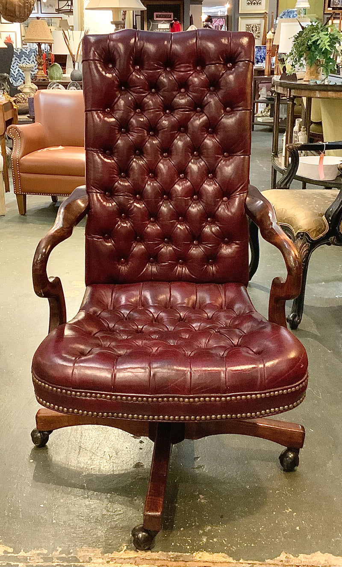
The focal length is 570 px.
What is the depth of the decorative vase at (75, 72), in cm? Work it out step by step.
Endpoints: (76, 62), (76, 81)
Actual size ≈ 19.2 cm
Size in the image = 81 - 62 = 19 px
Depth = focal length * actual size / size in the image = 570 * 19.2 / 19 = 576.0 cm
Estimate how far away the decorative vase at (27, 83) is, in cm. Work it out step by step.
Endpoints: (23, 64), (28, 96)
Actual size ≈ 35.3 cm
Size in the image = sqrt((28 - 23)^2 + (96 - 64)^2) = 32 px
Depth = focal length * actual size / size in the image = 570 * 35.3 / 32 = 628.8 cm
